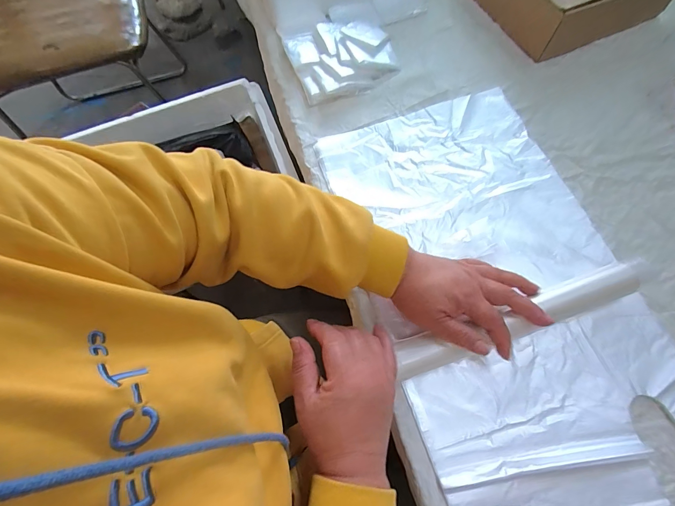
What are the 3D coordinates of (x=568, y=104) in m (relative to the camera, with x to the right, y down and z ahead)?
(0.346, -0.222, 0.506)

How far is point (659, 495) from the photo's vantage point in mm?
327

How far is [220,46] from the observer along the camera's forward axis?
1.431 meters

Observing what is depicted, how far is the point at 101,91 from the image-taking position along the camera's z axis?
132.9 cm

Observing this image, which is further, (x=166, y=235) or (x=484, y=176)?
(x=484, y=176)

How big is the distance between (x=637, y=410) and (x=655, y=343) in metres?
0.079

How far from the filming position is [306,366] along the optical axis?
30.8 centimetres

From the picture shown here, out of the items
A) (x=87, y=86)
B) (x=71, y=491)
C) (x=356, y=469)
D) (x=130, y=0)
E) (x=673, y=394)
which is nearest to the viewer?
(x=71, y=491)

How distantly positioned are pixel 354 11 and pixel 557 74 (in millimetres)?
351

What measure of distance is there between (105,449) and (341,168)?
406 mm

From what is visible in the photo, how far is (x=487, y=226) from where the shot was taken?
0.429m

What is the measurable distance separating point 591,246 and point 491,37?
37.9 cm

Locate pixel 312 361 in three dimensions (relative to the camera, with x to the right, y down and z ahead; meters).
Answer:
(-0.023, 0.100, 0.312)

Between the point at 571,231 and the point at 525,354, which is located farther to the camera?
the point at 571,231

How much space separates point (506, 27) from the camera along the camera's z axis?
1.859ft

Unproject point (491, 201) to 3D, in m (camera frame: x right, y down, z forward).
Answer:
(0.205, -0.068, 0.449)

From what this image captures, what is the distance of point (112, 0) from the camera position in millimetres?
945

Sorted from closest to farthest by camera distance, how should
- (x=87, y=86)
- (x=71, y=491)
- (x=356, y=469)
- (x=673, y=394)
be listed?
1. (x=71, y=491)
2. (x=356, y=469)
3. (x=673, y=394)
4. (x=87, y=86)

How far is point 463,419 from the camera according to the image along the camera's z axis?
360 millimetres

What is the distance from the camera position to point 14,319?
0.516 ft

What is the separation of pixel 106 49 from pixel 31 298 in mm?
1003

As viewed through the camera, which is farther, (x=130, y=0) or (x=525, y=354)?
(x=130, y=0)

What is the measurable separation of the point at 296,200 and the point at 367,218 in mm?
78
